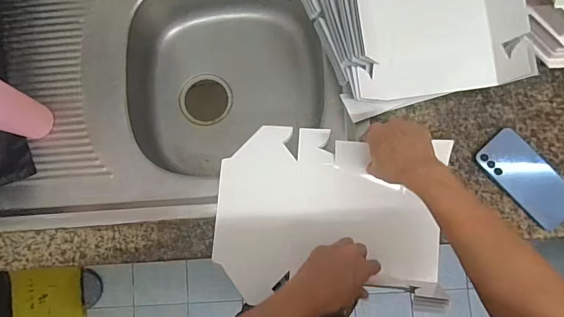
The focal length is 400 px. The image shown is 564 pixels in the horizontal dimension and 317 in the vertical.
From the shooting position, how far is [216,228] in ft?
2.087

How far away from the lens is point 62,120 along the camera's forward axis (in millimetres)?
695

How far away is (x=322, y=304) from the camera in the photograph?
18.76 inches

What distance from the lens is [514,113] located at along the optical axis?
0.666m

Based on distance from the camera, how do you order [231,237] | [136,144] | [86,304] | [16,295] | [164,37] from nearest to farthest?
[231,237]
[136,144]
[164,37]
[16,295]
[86,304]

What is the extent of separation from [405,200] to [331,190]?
0.111 meters

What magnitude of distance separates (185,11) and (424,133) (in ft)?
1.697

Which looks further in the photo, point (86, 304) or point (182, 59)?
point (86, 304)

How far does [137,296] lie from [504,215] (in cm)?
124.3

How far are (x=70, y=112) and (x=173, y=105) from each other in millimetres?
186

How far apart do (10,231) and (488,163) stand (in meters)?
0.782

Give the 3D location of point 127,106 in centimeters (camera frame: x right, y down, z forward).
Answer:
(-26.9, -9.1, 69.9)

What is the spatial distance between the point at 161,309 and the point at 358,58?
1.208 m

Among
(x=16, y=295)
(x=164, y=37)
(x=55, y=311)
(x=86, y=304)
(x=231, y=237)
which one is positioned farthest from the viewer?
(x=86, y=304)

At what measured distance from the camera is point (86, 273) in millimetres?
1382

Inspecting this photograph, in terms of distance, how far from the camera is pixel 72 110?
709 millimetres

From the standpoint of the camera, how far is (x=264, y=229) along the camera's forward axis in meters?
0.639

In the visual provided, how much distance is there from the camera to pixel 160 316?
1.430 metres

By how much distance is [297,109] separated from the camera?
2.673 ft

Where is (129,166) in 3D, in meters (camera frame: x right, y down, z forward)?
(-0.260, 0.015, 0.684)

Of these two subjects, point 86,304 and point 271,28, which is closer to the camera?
point 271,28

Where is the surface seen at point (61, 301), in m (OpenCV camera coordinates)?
(-0.678, 0.439, 1.204)

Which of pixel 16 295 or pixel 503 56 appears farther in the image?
pixel 16 295
